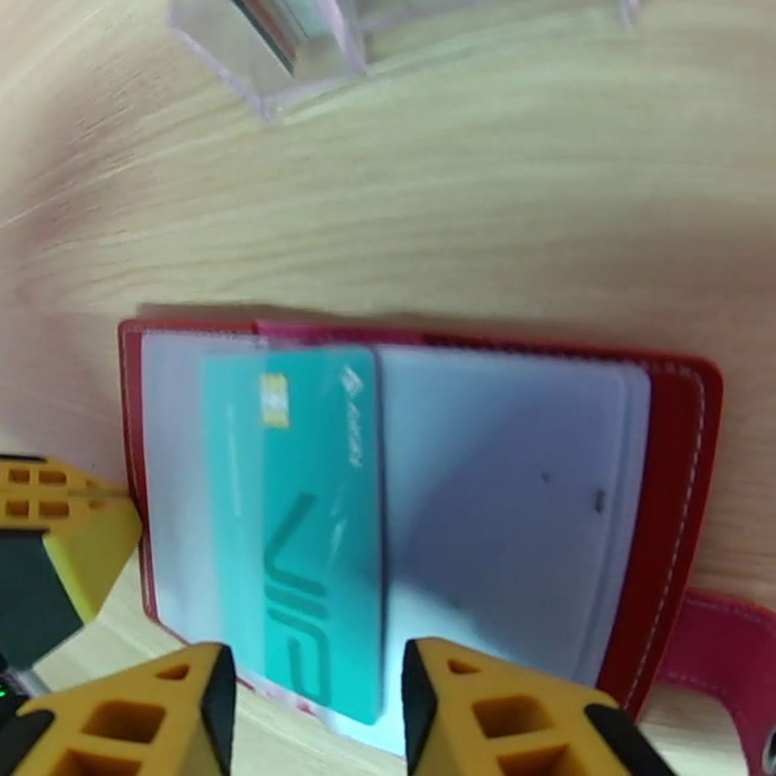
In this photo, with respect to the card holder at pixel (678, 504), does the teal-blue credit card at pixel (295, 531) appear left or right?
Left.
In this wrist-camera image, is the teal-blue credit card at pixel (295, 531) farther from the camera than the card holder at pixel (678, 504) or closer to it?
Farther.
